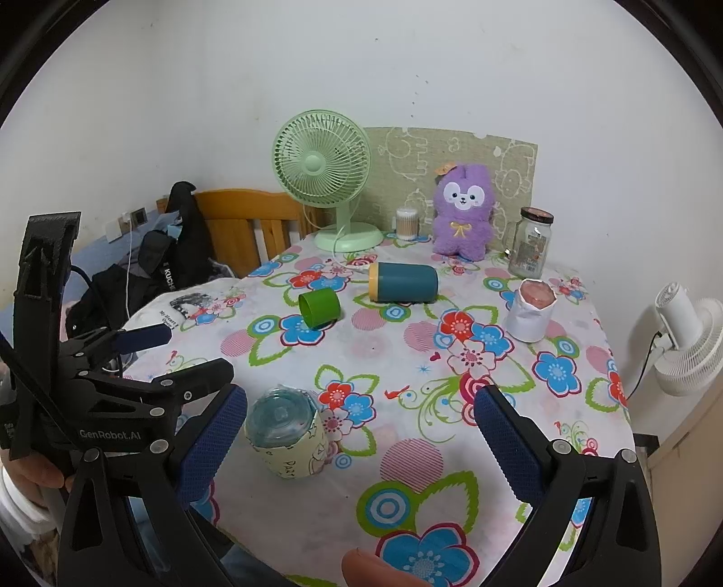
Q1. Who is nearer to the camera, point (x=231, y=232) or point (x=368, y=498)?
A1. Point (x=368, y=498), by the look of it.

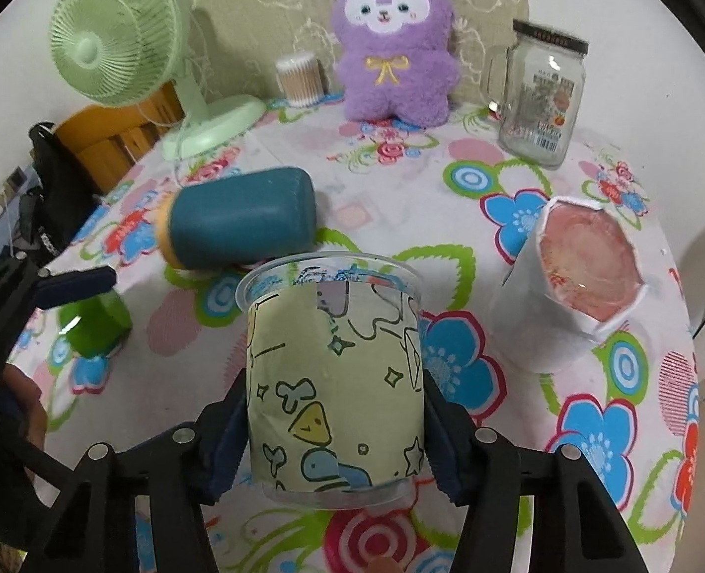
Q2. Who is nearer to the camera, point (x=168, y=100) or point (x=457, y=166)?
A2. Point (x=457, y=166), by the look of it.

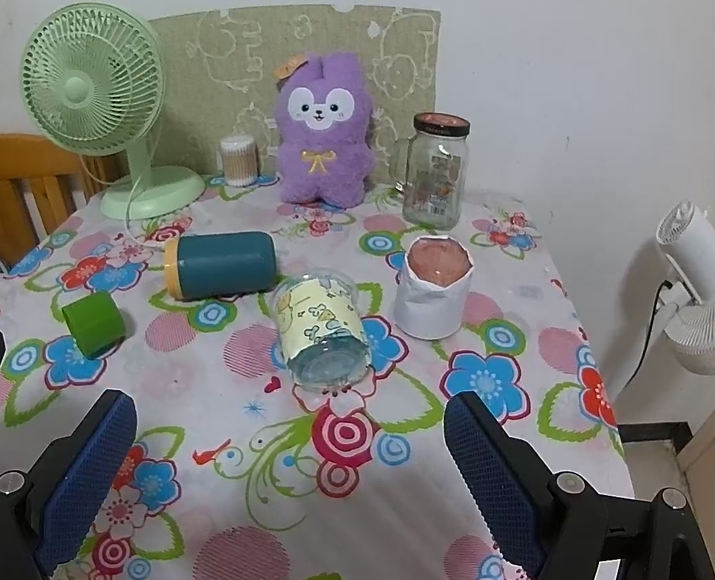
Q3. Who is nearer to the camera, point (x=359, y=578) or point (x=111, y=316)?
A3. Point (x=359, y=578), by the look of it.

